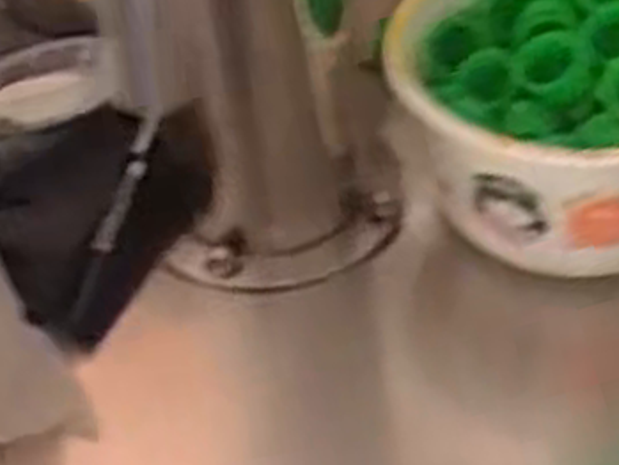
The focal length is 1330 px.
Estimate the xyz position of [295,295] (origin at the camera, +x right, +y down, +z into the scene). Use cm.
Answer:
(-0.7, 3.1, 66.9)

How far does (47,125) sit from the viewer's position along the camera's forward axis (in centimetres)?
65.7

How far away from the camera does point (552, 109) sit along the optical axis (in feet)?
2.05

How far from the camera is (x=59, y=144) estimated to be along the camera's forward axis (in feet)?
2.13

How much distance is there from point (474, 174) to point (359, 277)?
92 mm

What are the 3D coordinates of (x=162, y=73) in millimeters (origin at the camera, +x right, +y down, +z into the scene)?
(-81, -87, 723)

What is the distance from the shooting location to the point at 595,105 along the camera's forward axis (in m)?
0.62

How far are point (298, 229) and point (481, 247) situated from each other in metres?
0.09

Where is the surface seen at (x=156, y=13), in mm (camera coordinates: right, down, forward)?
(-81, -116, 699)

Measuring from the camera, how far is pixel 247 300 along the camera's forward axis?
66.7cm

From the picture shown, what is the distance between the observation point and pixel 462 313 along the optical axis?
66.8 centimetres

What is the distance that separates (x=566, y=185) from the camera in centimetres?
59.0

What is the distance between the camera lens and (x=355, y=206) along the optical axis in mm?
692

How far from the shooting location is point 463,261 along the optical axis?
675mm

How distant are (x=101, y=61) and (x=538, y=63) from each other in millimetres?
225
